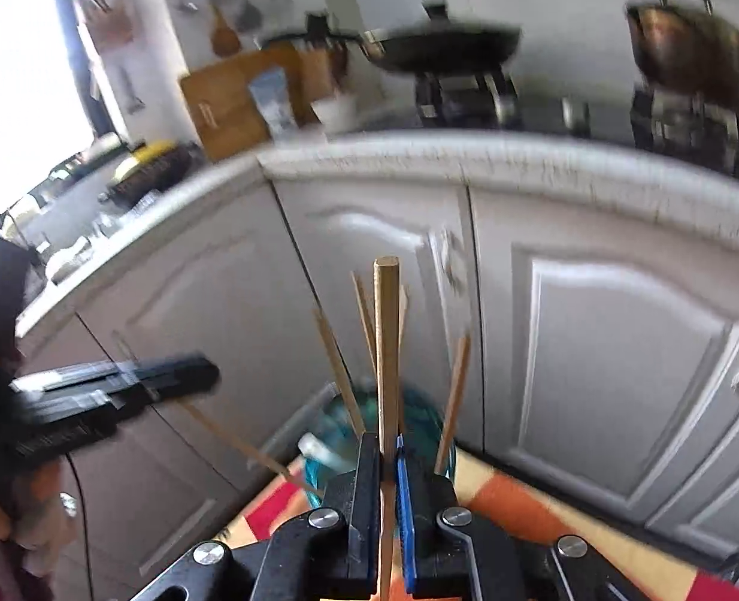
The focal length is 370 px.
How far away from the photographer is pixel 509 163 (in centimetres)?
36.0

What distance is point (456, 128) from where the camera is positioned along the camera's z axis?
1.557ft

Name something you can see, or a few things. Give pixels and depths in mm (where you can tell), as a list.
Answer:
- single wooden chopstick (386, 358)
- cup (418, 411): 279 mm

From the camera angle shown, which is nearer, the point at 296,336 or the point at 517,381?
the point at 517,381

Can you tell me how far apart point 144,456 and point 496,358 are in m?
0.746

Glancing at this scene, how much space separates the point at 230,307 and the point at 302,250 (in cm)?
20.5

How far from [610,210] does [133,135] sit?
121.4 cm

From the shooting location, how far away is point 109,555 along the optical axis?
57.1 cm

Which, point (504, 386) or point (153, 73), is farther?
point (153, 73)

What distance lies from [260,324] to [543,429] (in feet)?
2.088

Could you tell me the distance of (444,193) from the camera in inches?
18.56

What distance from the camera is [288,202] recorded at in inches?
28.97

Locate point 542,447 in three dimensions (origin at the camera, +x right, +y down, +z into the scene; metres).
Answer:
(0.350, 0.287, 0.642)

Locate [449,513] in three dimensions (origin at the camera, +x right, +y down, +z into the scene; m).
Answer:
(0.018, 0.048, 0.073)

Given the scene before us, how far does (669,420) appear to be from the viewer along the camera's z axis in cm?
38.6

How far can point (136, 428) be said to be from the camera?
62.0 centimetres

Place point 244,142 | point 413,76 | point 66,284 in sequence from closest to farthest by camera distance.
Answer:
1. point 66,284
2. point 413,76
3. point 244,142

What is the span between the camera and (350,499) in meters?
0.083
